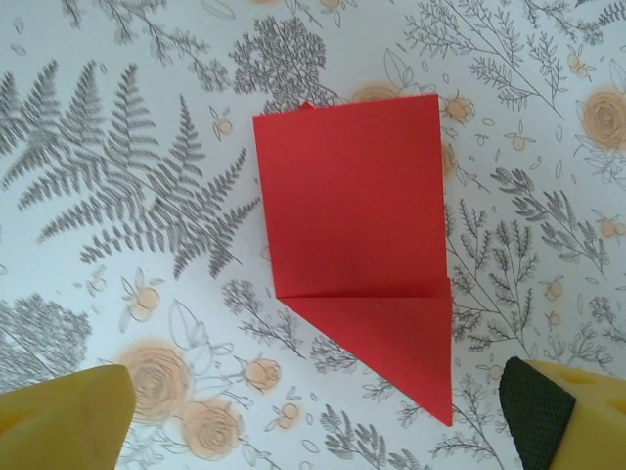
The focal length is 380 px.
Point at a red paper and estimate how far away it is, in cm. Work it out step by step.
Position in the image: (357, 245)
Edges: (273, 275), (446, 259)
Size in the image = √((446 - 273)² + (275 - 259)²) = 174 px
Real size ≈ 10.0 cm
Depth = focal length · real size / size in the image = 380 · 10.0 / 174 = 21.8 cm
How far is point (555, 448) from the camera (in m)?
0.075
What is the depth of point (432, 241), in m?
0.219
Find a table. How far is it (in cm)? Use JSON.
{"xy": [117, 147], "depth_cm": 19.8}
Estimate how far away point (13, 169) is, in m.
0.187
